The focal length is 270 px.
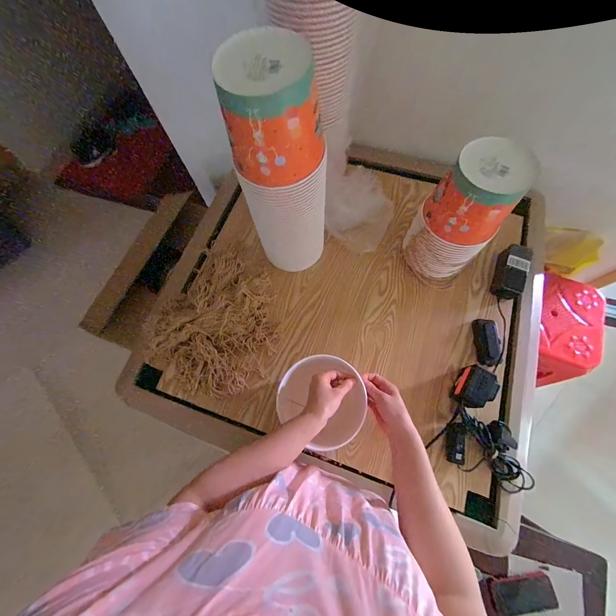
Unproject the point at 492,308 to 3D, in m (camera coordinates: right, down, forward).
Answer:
(0.441, 0.002, 0.642)

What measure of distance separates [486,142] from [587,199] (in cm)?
95.2

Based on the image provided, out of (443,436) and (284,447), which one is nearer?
(284,447)

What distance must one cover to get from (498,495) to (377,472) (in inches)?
9.20

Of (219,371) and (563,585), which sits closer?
(219,371)

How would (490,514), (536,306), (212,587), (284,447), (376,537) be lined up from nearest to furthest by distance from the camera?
(212,587) < (376,537) < (284,447) < (490,514) < (536,306)

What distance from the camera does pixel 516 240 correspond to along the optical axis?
71.0cm

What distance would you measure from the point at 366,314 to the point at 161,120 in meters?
0.639

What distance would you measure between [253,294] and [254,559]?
0.499 m

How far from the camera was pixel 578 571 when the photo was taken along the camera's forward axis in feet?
2.294

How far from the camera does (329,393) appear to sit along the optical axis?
45.7cm

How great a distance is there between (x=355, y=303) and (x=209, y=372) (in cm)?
38.0

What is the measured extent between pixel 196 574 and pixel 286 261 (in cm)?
57.0

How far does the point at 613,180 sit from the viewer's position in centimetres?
95.5

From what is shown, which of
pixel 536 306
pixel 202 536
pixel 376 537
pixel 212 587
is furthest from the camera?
pixel 536 306

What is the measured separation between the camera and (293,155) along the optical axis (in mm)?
394

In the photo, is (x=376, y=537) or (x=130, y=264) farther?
(x=130, y=264)

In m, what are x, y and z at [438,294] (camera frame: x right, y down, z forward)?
(0.328, -0.034, 0.675)

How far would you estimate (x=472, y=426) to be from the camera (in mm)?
543

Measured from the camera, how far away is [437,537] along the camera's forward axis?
0.360 metres

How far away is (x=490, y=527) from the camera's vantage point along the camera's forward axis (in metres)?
0.510

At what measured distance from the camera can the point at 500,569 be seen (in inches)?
28.60

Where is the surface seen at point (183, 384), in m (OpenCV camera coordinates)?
(-0.282, 0.174, 0.606)
